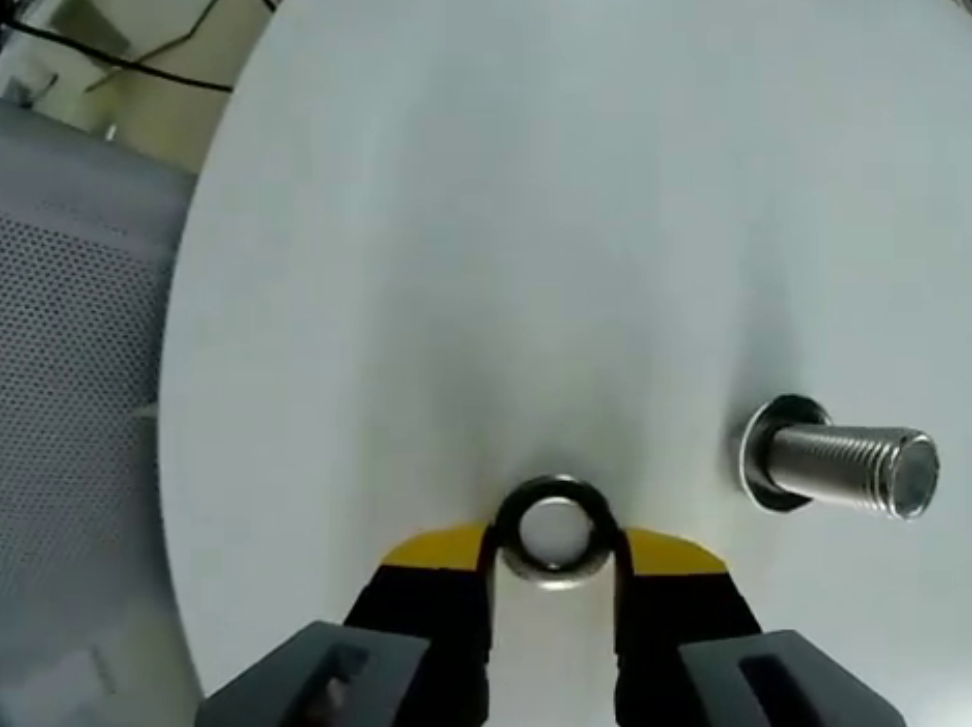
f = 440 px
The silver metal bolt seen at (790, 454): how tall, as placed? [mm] 65 millimeters
